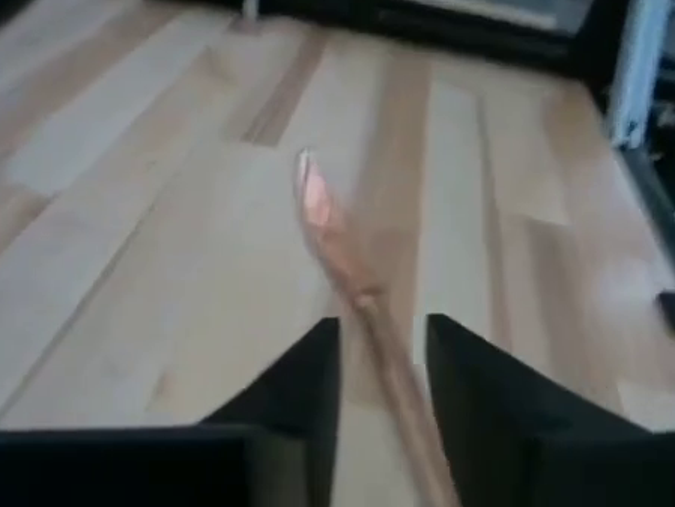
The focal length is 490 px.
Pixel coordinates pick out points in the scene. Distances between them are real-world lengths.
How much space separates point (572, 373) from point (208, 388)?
149 mm

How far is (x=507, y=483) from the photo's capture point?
6.7 cm

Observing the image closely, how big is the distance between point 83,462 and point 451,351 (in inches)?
2.51

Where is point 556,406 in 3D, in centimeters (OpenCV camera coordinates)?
(3.0, 2.1, 6.5)

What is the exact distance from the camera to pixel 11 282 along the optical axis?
0.649 ft

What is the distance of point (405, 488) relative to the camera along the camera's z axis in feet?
0.53

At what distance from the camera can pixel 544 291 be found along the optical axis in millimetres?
237

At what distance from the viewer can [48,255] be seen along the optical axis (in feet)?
0.69

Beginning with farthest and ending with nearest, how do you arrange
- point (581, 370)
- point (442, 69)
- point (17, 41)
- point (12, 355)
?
point (442, 69) → point (17, 41) → point (581, 370) → point (12, 355)

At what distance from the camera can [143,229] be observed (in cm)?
22.9

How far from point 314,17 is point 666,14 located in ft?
0.94

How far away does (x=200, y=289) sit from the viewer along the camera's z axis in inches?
8.22

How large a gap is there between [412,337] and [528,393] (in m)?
0.14

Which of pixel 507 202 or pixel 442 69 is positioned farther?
pixel 442 69

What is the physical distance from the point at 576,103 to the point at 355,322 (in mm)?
317

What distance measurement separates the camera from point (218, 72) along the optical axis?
351 mm

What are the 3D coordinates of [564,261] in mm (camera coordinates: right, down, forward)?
(121, 4, 256)

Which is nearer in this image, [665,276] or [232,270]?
[232,270]

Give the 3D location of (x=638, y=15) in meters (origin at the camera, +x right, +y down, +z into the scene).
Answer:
(0.234, -0.185, 0.372)

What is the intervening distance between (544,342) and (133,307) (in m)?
0.18

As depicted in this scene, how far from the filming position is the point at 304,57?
0.39 metres

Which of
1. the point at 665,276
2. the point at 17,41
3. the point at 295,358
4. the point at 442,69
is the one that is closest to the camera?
the point at 295,358
